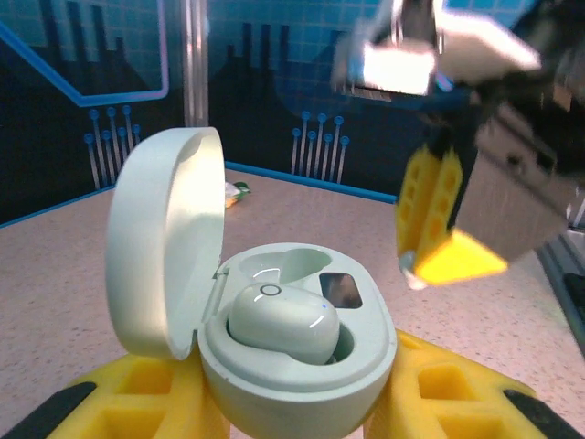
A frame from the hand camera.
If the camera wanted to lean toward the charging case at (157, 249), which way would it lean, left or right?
left
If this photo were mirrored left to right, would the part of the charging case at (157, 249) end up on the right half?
yes
